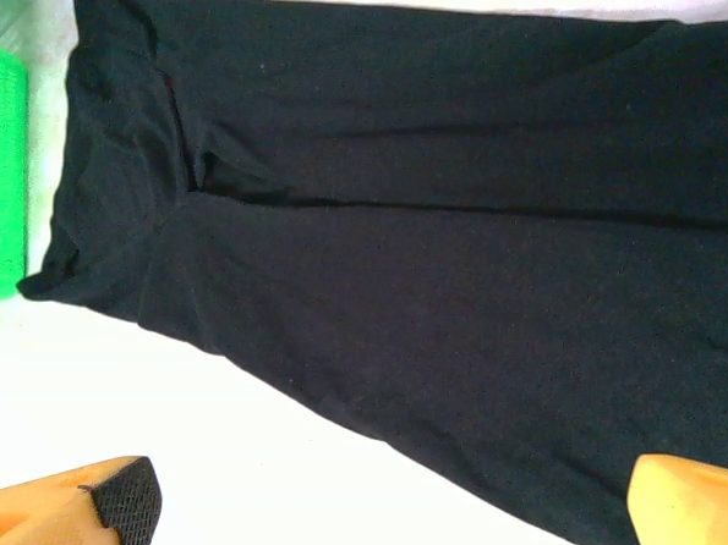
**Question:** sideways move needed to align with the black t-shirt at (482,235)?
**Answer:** Right: 4.5 centimeters

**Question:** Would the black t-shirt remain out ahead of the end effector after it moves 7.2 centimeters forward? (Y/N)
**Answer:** Y

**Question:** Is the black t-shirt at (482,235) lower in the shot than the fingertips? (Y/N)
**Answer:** N

